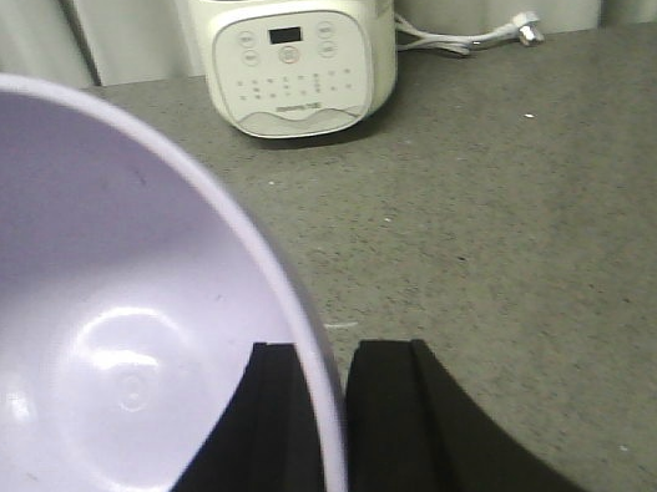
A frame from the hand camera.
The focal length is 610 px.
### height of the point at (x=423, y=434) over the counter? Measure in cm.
30.7 centimetres

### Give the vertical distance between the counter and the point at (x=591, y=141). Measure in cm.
0.0 centimetres

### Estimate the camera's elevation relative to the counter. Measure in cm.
38.7 centimetres

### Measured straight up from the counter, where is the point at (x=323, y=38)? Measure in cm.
12.3 centimetres

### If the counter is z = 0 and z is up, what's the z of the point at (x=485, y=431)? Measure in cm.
30.9 centimetres

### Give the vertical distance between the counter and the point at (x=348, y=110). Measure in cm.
4.4 centimetres

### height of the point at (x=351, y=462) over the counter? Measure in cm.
30.8 centimetres

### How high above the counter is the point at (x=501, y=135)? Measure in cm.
0.0 centimetres

